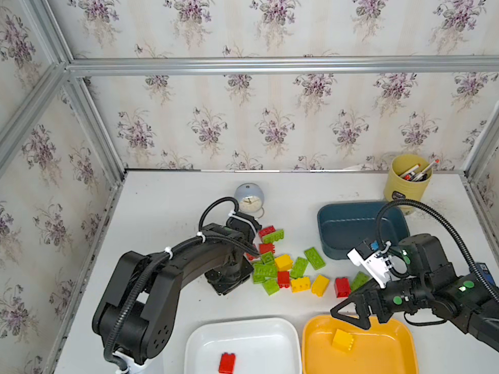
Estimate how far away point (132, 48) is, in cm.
100.0
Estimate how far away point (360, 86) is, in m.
1.086
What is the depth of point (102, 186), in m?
1.191
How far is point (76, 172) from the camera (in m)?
1.047
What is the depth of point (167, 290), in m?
0.502
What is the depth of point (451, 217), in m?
1.134
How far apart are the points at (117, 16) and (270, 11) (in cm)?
38.7
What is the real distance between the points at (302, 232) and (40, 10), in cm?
82.6
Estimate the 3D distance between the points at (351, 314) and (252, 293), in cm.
25.6
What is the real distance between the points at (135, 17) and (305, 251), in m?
0.749
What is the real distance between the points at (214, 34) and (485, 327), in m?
0.904
